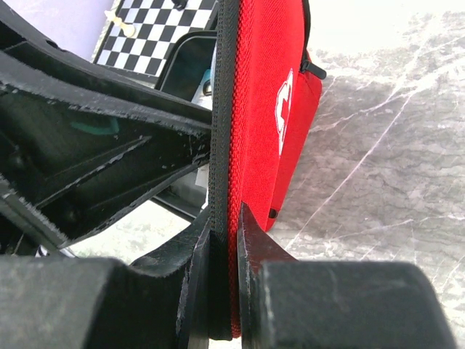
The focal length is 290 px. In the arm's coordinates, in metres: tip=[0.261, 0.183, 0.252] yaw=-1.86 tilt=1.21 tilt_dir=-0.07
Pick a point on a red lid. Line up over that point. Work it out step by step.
Red lid: at (261, 88)
Where the gripper would land: (332, 234)
Offset right in the picture ≈ 0.028 m (as if seen from straight overhead; perspective puts the point's pixel left of the landing spot)
Offset up in the picture ≈ 0.052 m
Picture right, in the arm's axes = (cos(yaw), sin(yaw)) = (cos(-1.86), sin(-1.86)) = (-0.285, -0.958)
Picture up, in the arm's axes = (-sin(yaw), cos(yaw)) = (0.958, -0.285)
Move = offset right × picture right + offset up × picture up = 0.028 × (-0.285, -0.958) + 0.052 × (0.958, -0.285) = (0.042, -0.042) m
New position = tip + move = (0.261, 0.183) + (0.042, -0.042) = (0.303, 0.141) m
Length of the move = √(0.042² + (-0.042)²) = 0.059 m
Lined up already (within 0.02 m)? 0.059 ≥ 0.02, so no
